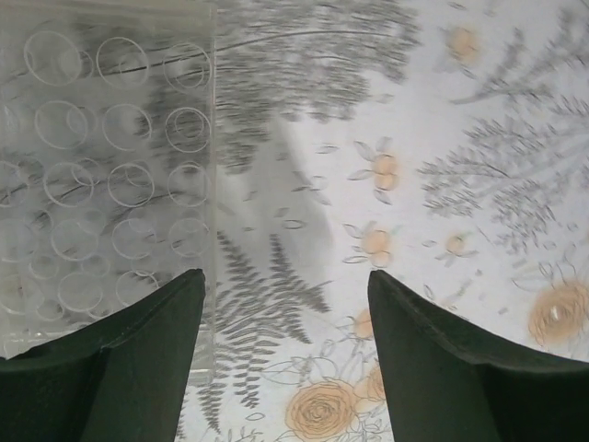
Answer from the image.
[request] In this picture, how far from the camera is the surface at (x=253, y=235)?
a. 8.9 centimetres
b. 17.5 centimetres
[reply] b. 17.5 centimetres
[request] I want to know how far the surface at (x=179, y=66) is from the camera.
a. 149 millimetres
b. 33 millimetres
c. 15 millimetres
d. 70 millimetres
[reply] a. 149 millimetres
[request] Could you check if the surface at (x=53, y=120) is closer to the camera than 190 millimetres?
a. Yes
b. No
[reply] a. Yes
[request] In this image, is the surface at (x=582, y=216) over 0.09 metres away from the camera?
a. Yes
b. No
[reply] a. Yes
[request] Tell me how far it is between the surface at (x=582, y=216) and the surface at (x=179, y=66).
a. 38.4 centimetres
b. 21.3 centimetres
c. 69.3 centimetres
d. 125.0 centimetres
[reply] b. 21.3 centimetres
